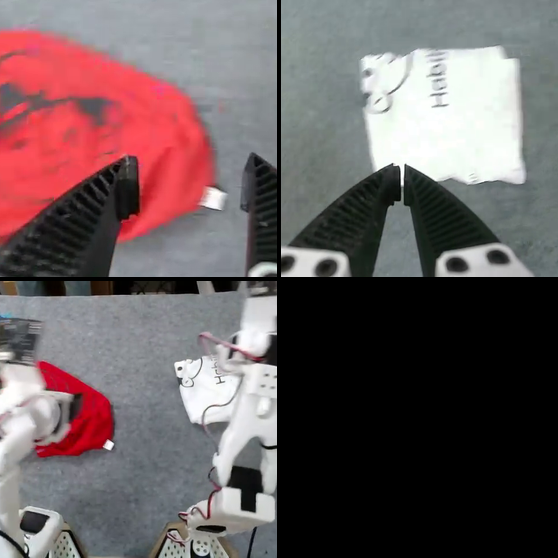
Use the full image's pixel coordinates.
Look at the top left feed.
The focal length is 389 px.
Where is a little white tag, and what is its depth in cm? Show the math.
Position in the image: (214, 196)
Edges: (203, 195), (225, 202)
Size in the image = √((225 - 203)² + (202 - 195)²) = 23 px
Physical size ≈ 2.0 cm
Distance from the camera = focal length × physical size / size in the image = 389 × 2.0 / 23 = 33.8 cm
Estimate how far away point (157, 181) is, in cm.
31.8
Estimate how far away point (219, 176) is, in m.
0.345
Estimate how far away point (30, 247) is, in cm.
8.6
